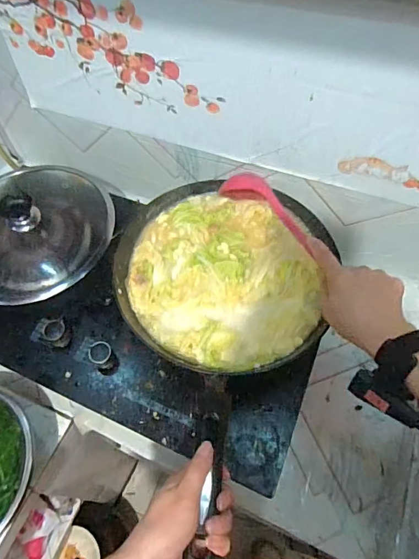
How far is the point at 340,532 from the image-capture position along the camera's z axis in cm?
64.2

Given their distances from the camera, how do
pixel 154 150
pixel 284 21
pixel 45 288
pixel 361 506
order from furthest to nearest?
pixel 154 150 > pixel 45 288 > pixel 361 506 > pixel 284 21

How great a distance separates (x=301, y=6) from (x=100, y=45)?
31.8 cm

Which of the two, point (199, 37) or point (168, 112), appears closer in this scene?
point (199, 37)

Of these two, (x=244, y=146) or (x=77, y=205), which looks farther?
(x=77, y=205)

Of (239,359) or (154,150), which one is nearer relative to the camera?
(239,359)

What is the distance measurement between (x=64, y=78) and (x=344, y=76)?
48.7 centimetres

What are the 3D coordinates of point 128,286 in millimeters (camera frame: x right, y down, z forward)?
(-118, 9, 598)

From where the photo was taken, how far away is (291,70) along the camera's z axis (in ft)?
1.863

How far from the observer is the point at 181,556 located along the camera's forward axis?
371 millimetres

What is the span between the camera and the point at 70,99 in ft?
2.538

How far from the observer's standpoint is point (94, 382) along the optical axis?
0.654 m

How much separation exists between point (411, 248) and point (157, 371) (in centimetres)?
51.5

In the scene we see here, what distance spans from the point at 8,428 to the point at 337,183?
64.9 cm

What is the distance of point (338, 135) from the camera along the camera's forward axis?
2.053ft

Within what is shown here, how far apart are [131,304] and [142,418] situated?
0.181 m

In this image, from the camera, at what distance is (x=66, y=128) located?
0.845 metres

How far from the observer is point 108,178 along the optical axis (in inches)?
36.54

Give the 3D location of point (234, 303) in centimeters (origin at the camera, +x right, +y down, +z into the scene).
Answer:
(3.3, 3.1, 57.5)

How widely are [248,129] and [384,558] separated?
2.154 feet

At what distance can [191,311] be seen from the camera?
56.6cm

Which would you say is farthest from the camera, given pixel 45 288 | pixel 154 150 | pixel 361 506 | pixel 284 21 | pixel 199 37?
pixel 154 150

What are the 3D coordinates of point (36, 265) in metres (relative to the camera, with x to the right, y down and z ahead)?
(-0.312, -0.025, 0.728)
